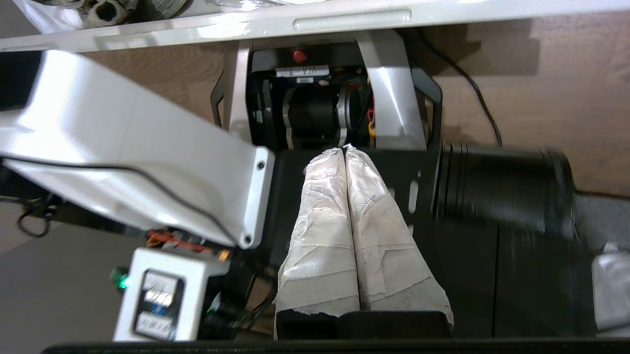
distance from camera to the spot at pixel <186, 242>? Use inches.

15.7 in

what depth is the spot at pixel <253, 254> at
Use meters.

0.396 m

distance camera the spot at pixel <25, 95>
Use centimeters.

20.9 cm

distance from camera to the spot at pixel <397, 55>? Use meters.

0.645 m

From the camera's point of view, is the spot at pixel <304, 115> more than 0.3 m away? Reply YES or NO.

YES

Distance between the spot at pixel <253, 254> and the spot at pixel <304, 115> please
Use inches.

18.9 in

